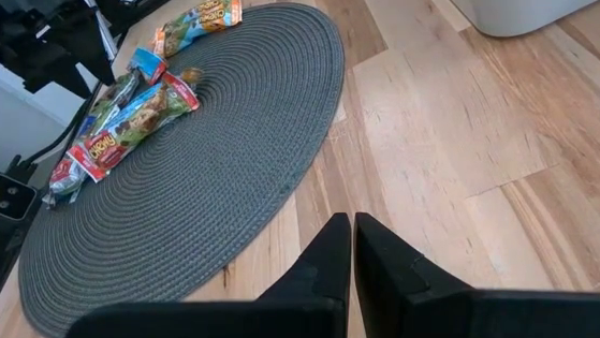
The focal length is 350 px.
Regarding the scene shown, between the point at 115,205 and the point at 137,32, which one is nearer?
the point at 115,205

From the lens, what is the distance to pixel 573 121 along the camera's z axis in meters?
0.158

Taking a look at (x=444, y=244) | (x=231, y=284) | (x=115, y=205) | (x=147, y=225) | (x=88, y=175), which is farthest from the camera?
(x=88, y=175)

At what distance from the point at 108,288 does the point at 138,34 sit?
1.651 ft

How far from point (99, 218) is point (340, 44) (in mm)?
261

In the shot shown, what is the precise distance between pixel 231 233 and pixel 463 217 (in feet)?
0.450

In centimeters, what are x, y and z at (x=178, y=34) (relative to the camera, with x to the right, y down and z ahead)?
(-14.9, -16.6, 43.5)

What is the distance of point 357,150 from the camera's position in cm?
21.7

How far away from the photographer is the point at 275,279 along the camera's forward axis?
19.2 centimetres

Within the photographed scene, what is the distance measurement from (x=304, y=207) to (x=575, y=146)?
0.141 m

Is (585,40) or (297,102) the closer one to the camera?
(585,40)

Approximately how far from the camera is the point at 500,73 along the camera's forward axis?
0.636 feet

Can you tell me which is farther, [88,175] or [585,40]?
[88,175]

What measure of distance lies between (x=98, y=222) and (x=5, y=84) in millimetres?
2936

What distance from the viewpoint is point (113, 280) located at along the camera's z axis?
25.7cm

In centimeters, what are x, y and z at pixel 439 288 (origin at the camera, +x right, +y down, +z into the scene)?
(2.4, 2.1, 5.9)

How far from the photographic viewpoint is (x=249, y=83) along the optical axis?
320 millimetres

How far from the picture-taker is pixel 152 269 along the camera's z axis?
24.2 centimetres

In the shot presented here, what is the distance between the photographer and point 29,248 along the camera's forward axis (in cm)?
35.3

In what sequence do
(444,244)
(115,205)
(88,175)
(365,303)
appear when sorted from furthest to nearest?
(88,175) → (115,205) → (444,244) → (365,303)

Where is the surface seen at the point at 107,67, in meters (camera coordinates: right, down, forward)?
(-0.215, -0.114, 0.397)

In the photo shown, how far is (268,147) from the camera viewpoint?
25.3 cm
